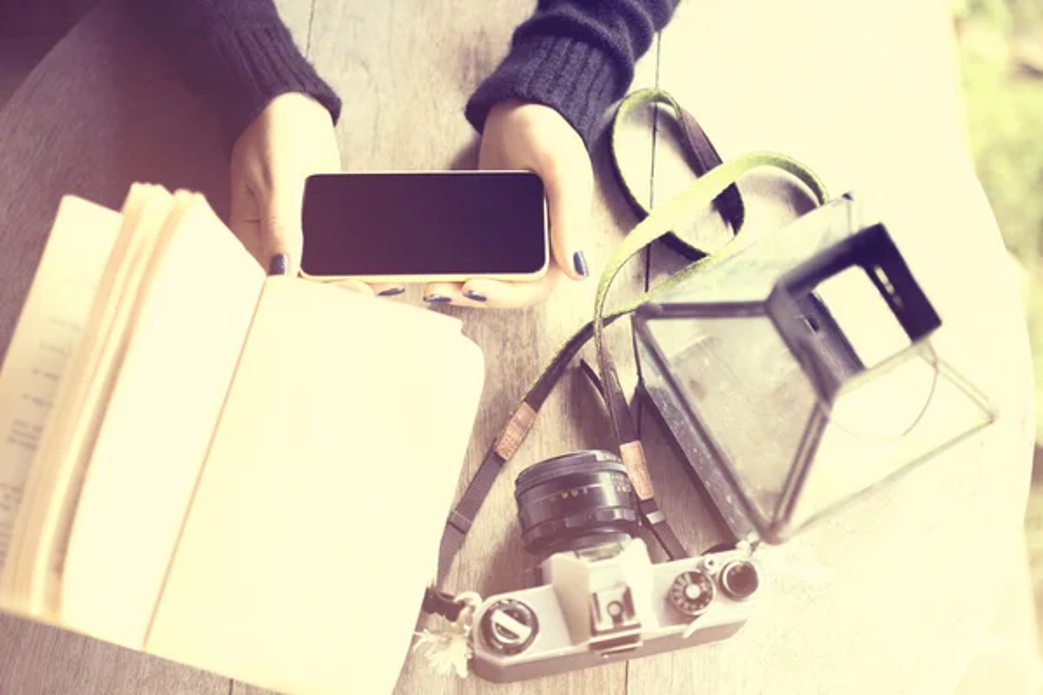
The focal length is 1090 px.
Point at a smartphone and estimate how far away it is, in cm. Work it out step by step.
Location: (425, 226)
Opposite edges: (303, 226), (546, 226)
Apparent size = 546 - 303 = 243 px
Physical size: about 13.8 cm
Depth = focal length * physical size / apparent size = 1090 * 13.8 / 243 = 61.9 cm
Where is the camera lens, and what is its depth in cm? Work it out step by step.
Location: (576, 503)
Opposite edges: (518, 513), (633, 492)
Apparent size = sqrt((633 - 518)^2 + (513 - 492)^2) = 117 px
Physical size: about 6.1 cm
Depth = focal length * physical size / apparent size = 1090 * 6.1 / 117 = 56.8 cm
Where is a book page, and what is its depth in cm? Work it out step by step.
Location: (157, 424)
Opposite edges: (98, 636), (216, 216)
Apparent size = sqrt((216 - 98)^2 + (636 - 216)^2) = 436 px
Physical size: about 17.7 cm
Depth = focal length * physical size / apparent size = 1090 * 17.7 / 436 = 44.2 cm
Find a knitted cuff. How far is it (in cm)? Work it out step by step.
Location: (254, 75)
Opposite edges: (190, 70), (329, 86)
Apparent size = sqrt((329 - 190)^2 + (86 - 70)^2) = 140 px
Physical size: about 8.4 cm
Depth = focal length * physical size / apparent size = 1090 * 8.4 / 140 = 65.4 cm
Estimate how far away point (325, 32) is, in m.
0.697
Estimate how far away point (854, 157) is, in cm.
68.6
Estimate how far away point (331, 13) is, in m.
0.701
